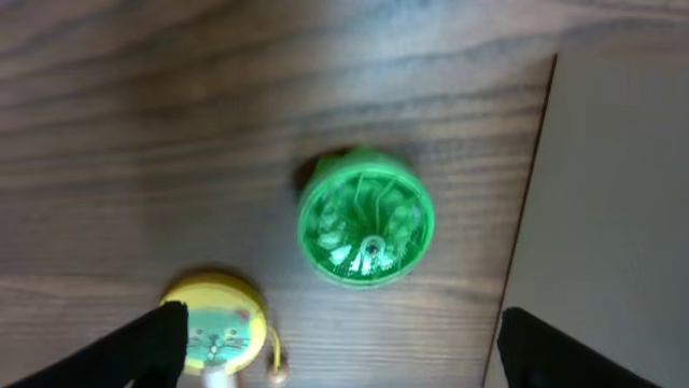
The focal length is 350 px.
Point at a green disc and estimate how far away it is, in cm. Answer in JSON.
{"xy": [367, 213], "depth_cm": 12.7}
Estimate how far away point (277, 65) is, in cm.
12.6
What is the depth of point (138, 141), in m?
0.132
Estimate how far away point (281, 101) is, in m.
0.131
